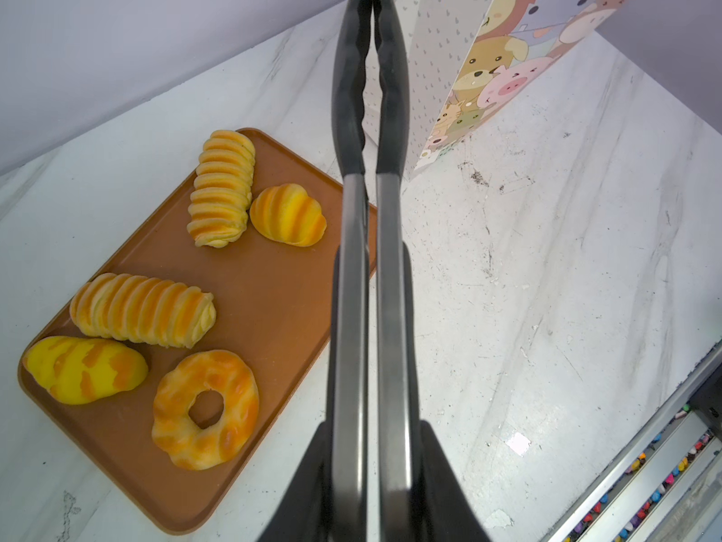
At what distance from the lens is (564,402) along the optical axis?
1.087ft

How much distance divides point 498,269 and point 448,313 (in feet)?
0.281

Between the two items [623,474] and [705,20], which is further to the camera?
[705,20]

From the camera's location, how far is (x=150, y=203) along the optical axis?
41.5 cm

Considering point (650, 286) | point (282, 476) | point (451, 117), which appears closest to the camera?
point (451, 117)

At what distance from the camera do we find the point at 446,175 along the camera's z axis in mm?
418

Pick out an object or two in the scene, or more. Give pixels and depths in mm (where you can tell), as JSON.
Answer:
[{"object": "brown tray", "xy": [273, 300], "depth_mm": 370}, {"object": "fake bread", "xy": [142, 310], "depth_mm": 327}, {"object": "ring doughnut", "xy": [170, 413]}]

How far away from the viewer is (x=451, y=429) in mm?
328

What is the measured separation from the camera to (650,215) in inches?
15.45

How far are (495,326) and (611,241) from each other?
19.6cm

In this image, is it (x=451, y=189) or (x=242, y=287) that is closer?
(x=242, y=287)

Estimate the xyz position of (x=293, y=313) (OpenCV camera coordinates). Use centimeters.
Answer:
(-7.9, 4.7, 36.5)

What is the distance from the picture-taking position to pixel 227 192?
1.201ft

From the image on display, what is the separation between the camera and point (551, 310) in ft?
1.183

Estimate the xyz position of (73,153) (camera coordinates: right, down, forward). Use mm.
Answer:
(-399, -153, 441)

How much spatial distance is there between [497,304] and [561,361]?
0.092 metres

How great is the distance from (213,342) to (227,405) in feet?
0.239

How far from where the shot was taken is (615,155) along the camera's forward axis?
42.1cm
